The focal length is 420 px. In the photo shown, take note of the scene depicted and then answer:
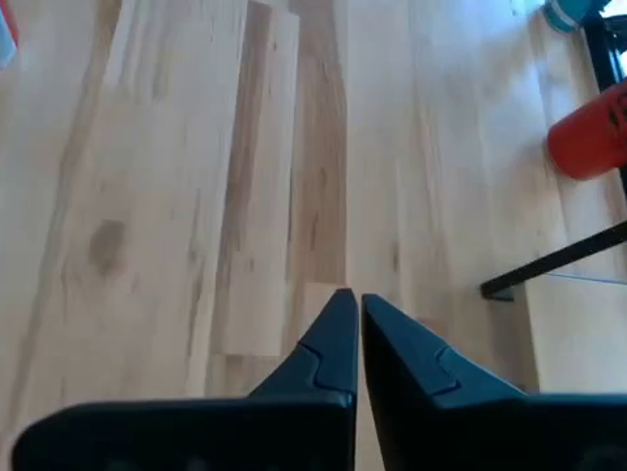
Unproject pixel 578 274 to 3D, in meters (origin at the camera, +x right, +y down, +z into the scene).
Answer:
(0.240, 0.035, 0.375)

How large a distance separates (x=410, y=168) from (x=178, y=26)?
0.208 meters

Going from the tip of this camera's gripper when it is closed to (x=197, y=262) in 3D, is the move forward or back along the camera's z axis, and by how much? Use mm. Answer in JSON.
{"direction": "forward", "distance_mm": 160}

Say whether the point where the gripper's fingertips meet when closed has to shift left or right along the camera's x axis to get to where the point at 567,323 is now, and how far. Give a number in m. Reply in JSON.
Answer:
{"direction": "right", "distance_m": 0.166}

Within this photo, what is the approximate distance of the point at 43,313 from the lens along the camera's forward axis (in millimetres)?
232

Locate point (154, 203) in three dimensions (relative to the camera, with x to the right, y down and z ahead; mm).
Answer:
(-100, -20, 271)

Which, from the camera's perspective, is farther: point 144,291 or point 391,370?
point 144,291

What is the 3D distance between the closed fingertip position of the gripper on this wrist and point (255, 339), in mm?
170

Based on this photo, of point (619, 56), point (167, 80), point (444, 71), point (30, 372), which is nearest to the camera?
point (30, 372)

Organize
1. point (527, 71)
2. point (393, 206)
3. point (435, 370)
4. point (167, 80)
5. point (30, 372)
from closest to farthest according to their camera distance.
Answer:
1. point (435, 370)
2. point (30, 372)
3. point (167, 80)
4. point (393, 206)
5. point (527, 71)

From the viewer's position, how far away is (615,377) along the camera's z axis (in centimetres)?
29.2

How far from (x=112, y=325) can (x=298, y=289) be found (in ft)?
0.369

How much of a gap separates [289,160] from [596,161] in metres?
0.284

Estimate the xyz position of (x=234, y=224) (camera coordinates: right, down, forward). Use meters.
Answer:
(-0.052, -0.007, 0.284)

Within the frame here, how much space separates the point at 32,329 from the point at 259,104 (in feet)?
0.672

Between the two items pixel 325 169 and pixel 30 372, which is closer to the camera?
pixel 30 372

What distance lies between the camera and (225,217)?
283 mm

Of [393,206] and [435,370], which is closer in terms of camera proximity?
[435,370]

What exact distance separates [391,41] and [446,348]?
14.77 inches

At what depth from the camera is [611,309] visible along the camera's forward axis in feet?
1.021

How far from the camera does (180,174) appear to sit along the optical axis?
0.926 ft

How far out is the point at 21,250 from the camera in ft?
0.781

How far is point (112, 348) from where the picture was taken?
23.8 cm

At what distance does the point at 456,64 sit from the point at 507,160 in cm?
10.6

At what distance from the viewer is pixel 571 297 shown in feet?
0.989

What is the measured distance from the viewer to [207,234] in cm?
27.5

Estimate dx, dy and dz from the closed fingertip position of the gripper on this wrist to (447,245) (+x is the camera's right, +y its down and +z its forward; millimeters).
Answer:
(93, -11, 227)
